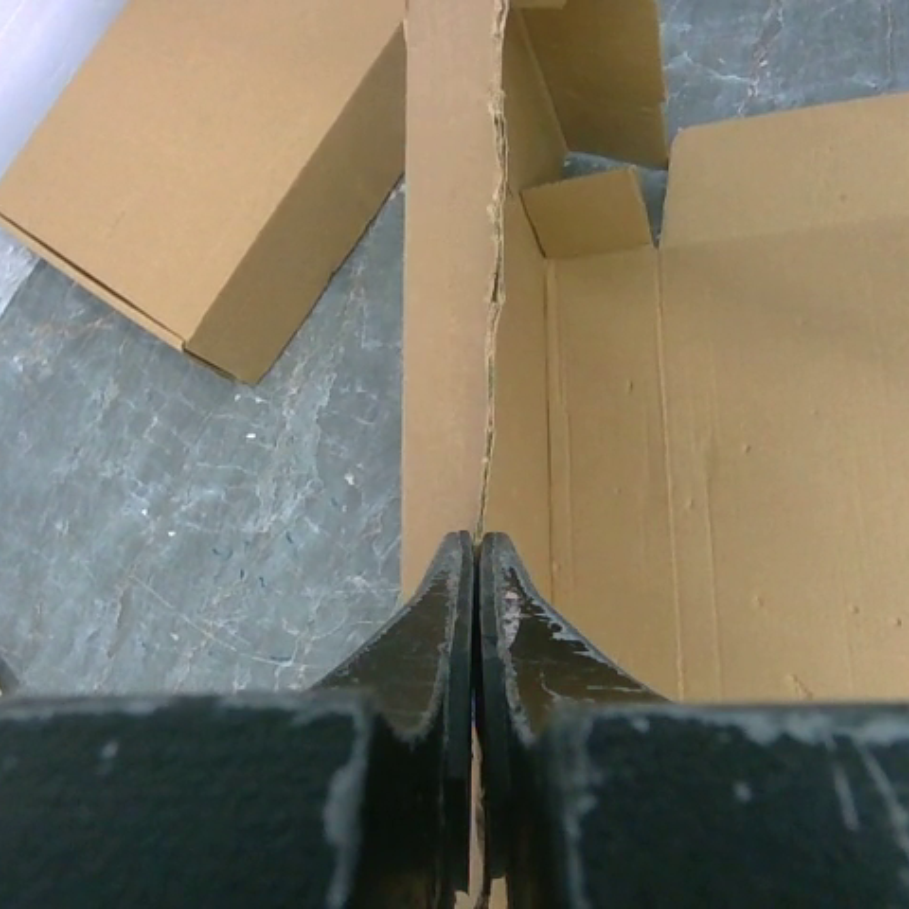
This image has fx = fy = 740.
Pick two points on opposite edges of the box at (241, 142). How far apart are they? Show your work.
Physical size ~ 19.5 cm
Opposite edges: (98, 45), (364, 226)
Apparent size = sqrt((364 - 98)**2 + (226 - 45)**2) = 322 px
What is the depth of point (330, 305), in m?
0.425
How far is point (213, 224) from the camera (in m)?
0.381
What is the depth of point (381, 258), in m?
0.423
